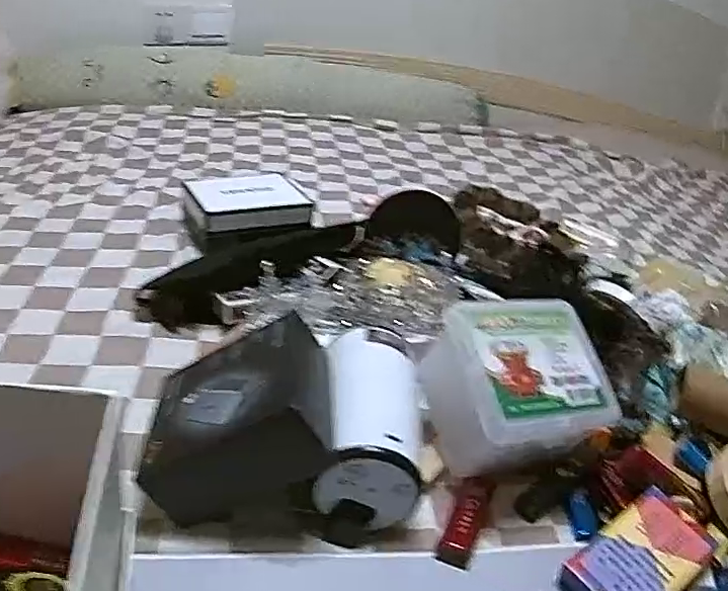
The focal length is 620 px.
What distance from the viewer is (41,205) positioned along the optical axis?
65.0 cm

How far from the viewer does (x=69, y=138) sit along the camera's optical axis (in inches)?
34.44

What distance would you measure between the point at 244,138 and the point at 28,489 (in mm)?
792

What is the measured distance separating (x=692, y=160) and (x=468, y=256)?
0.967 metres

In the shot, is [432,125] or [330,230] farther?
[432,125]

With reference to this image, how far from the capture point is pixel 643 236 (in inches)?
33.46

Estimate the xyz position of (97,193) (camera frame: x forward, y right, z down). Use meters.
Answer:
(0.704, -0.315, -0.134)

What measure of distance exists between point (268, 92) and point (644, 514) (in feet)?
3.189

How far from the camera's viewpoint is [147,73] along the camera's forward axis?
104.9cm

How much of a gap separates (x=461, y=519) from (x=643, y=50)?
135.3 cm

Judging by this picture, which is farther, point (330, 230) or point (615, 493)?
point (330, 230)

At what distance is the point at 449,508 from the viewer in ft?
1.168

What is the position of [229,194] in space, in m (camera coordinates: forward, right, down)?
(0.623, -0.134, -0.105)

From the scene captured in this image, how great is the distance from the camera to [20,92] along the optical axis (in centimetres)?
98.5

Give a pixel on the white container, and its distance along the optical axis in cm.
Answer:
(87, 503), 17.4 cm

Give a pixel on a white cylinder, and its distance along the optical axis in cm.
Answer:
(371, 430), 32.2 cm

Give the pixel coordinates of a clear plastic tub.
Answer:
(522, 380)

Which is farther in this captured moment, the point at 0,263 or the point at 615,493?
the point at 0,263

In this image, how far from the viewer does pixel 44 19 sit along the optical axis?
1060mm

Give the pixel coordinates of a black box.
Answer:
(239, 420)

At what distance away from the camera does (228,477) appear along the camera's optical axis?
0.300 metres
